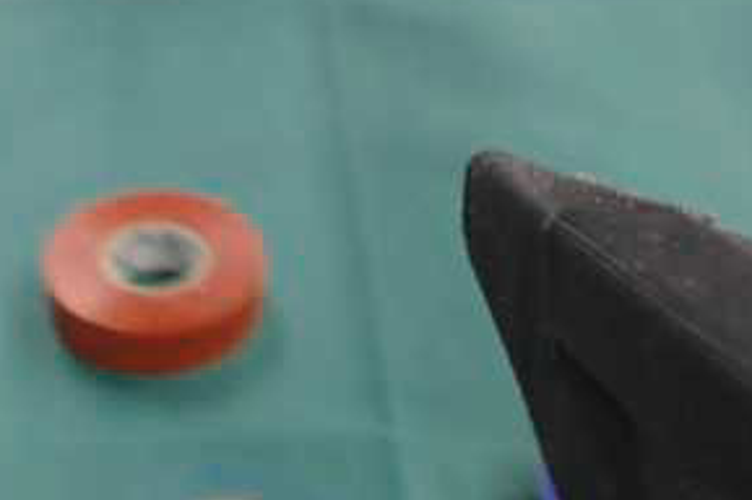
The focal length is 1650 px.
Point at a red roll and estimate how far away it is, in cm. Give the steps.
Pixel: (154, 274)
Edges: (45, 282), (264, 282)
Apparent size = 264 − 45 = 219 px
True size ≈ 7.3 cm
Distance from the camera = focal length × true size / apparent size = 1650 × 7.3 / 219 = 55.0 cm
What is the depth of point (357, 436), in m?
0.525
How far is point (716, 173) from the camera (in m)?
0.641
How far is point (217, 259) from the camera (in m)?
0.566
